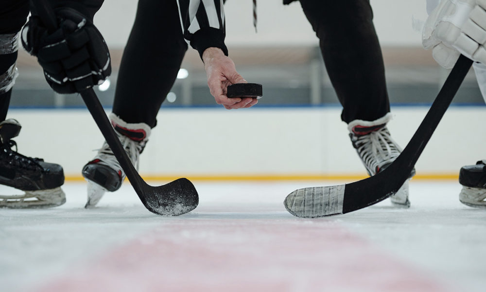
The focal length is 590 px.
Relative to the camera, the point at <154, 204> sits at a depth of 1.26 meters.
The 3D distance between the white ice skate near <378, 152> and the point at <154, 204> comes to 0.63 meters.
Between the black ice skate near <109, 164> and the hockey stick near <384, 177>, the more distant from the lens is the black ice skate.
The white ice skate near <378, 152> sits 1.55 meters from the camera.
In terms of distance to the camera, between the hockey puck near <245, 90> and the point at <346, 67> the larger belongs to the point at <346, 67>.
